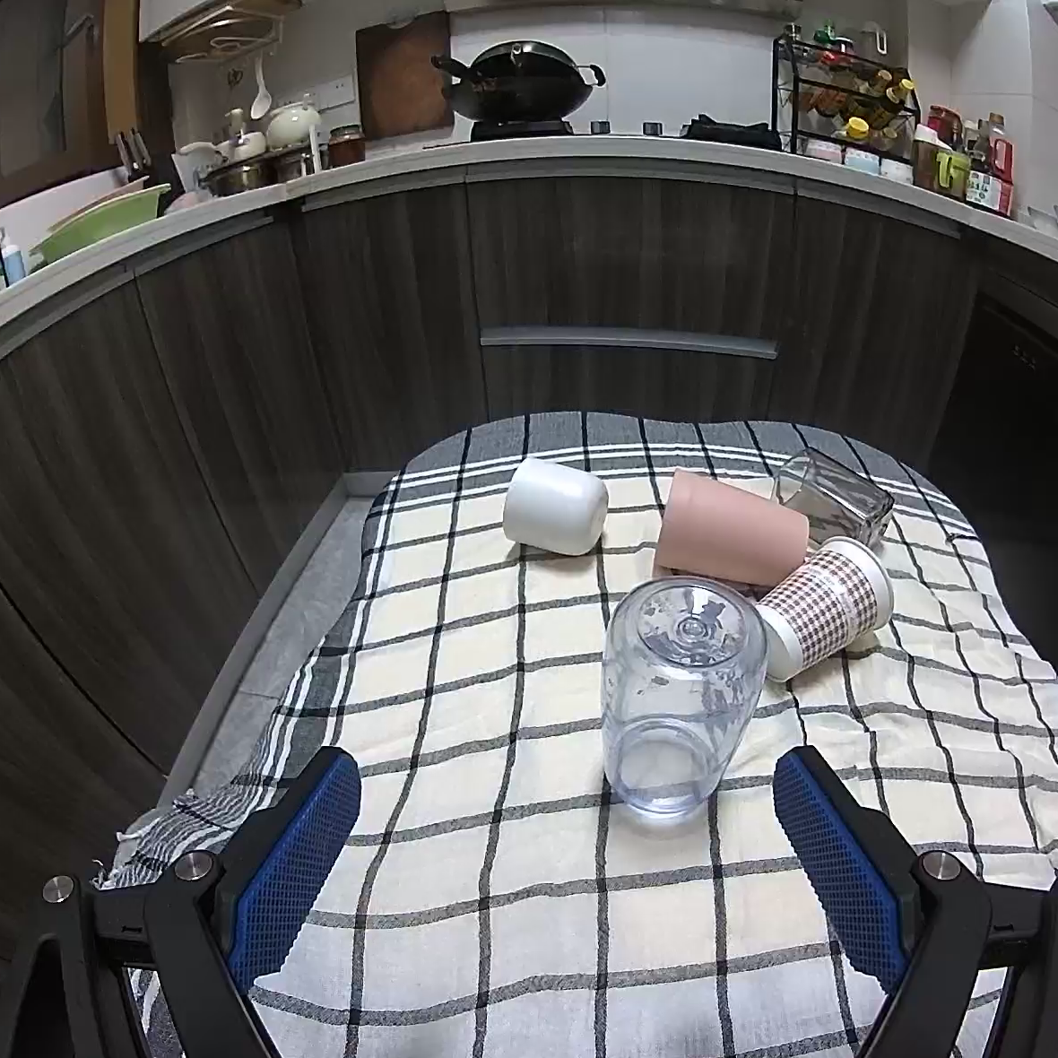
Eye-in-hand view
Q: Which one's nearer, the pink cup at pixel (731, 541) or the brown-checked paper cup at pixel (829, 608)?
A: The brown-checked paper cup.
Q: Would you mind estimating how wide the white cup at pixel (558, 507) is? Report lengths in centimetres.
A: About 7.3 cm.
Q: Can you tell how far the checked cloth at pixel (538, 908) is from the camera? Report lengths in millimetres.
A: About 244 mm.
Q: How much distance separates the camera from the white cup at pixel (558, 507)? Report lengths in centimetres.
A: About 39.3 cm.
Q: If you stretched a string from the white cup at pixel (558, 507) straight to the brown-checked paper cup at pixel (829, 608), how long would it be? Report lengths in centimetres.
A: About 20.0 cm.
